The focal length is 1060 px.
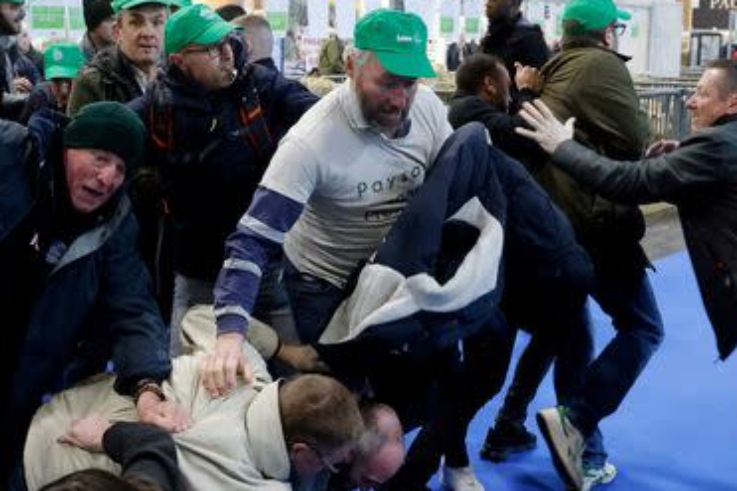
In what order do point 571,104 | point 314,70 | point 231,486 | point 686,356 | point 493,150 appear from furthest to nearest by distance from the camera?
point 314,70, point 686,356, point 571,104, point 493,150, point 231,486

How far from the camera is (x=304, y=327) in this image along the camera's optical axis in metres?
3.35

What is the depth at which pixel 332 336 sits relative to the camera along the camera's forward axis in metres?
3.25

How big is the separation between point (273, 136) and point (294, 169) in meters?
0.56

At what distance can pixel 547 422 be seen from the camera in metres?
4.37

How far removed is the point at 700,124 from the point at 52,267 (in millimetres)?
2182

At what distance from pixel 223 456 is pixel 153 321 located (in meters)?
0.54

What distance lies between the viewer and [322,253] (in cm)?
339

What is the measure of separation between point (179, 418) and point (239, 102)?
1.24 meters

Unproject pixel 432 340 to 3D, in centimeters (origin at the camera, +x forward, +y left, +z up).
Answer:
(321, -19, -29)

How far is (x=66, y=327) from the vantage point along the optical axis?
2858 millimetres

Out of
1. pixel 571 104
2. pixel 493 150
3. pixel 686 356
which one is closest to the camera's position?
pixel 493 150

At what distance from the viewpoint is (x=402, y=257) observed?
3.15 m

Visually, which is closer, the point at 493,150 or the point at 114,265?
the point at 114,265

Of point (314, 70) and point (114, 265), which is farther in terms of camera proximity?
point (314, 70)

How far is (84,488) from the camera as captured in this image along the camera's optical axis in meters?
1.99

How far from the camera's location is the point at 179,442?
2.56 m

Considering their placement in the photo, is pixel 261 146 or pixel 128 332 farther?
pixel 261 146

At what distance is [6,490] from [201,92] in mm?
1389

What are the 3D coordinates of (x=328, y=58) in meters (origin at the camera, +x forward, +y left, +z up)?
(11.21, 0.43, 1.98)

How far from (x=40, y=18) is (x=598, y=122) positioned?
18.5 feet

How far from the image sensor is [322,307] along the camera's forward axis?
11.0 ft

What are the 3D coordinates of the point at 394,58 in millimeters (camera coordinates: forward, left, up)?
(2992, -69, 524)
